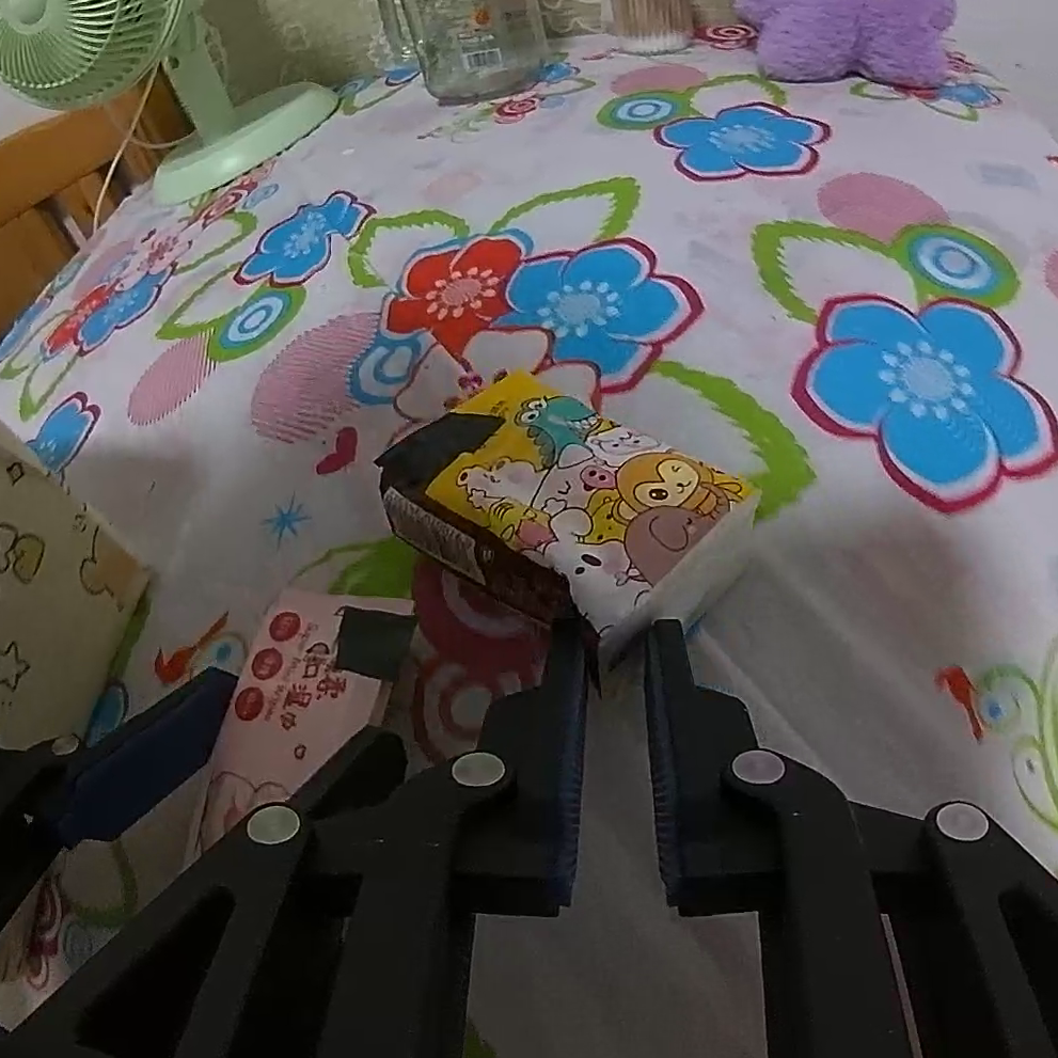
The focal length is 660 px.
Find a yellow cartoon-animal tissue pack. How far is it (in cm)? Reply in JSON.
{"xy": [538, 498], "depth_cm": 12.6}
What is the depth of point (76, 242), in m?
0.624
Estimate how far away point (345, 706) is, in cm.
12.3
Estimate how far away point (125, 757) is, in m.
0.096
